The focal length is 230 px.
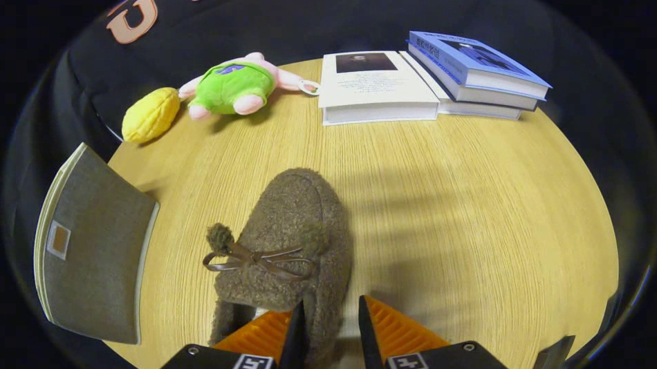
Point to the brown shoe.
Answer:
(288, 247)

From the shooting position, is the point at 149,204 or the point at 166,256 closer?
the point at 166,256

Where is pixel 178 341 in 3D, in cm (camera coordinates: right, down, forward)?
(-17.7, 19.8, 15.3)

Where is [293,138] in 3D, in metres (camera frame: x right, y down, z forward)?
(-0.049, -0.076, 0.315)

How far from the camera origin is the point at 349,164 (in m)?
0.27

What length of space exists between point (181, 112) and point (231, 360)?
0.63m

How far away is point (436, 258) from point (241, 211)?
0.717 feet

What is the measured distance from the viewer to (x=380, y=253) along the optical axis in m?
0.19

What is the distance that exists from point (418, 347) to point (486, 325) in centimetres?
12.8

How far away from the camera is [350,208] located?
0.23 m

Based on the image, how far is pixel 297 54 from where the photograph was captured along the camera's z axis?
22.13 inches

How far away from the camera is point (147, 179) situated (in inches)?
13.72

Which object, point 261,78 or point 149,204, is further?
point 261,78

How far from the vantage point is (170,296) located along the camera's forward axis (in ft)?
0.63

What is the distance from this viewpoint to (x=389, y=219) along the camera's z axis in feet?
0.70

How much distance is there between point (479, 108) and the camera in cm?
27.5

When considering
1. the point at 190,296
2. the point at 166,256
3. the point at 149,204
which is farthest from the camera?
the point at 149,204

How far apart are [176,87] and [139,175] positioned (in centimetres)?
49.9
